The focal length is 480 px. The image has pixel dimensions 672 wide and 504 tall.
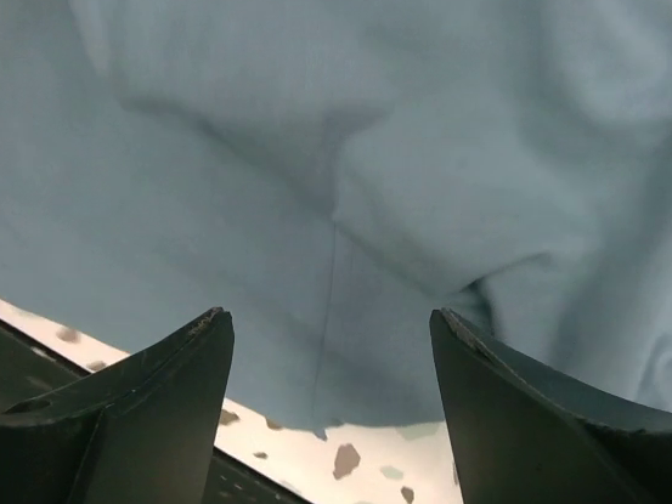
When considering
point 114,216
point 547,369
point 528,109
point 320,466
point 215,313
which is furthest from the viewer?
point 320,466

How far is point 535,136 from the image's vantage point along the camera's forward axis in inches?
7.47

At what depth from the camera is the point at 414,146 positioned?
0.194m

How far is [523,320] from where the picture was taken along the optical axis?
0.203 m

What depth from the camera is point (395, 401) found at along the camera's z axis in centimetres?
22.1

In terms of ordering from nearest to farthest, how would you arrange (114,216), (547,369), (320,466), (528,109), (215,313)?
(547,369) < (215,313) < (528,109) < (114,216) < (320,466)

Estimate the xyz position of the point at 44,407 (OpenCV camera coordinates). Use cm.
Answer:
(-4.5, 2.4, 7.2)

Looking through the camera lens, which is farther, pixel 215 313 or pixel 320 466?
pixel 320 466

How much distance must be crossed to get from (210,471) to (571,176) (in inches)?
8.42

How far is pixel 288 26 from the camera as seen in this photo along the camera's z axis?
188mm

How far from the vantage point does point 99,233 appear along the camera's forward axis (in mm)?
213

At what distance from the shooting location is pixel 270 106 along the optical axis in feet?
0.641

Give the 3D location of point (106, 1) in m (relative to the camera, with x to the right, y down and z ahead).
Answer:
(-0.092, -0.100, 0.191)

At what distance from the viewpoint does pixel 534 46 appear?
0.599 ft

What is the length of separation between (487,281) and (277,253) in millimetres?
91

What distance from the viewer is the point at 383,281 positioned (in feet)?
0.682

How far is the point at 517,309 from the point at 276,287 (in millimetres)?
104

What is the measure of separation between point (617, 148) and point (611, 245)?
0.039 meters

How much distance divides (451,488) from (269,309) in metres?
0.125

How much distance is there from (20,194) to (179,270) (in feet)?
0.259

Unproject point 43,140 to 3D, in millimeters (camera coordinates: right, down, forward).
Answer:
(-127, -49, 206)

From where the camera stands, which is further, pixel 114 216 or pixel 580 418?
pixel 114 216

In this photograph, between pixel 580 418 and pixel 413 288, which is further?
pixel 413 288
